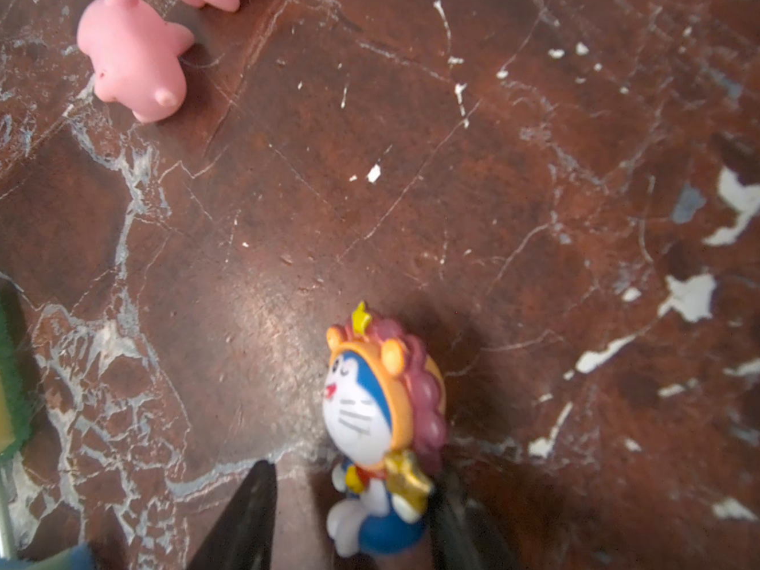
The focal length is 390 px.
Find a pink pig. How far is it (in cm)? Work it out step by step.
Position in the image: (133, 45)
Opposite edges: (98, 97), (164, 21)
Apparent size = √((164 - 98)² + (97 - 21)²) = 101 px
Real size ≈ 3.6 cm
Depth = focal length · real size / apparent size = 390 · 3.6 / 101 = 13.9 cm
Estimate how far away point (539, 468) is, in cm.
9.1
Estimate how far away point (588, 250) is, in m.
0.10
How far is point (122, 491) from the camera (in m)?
0.13
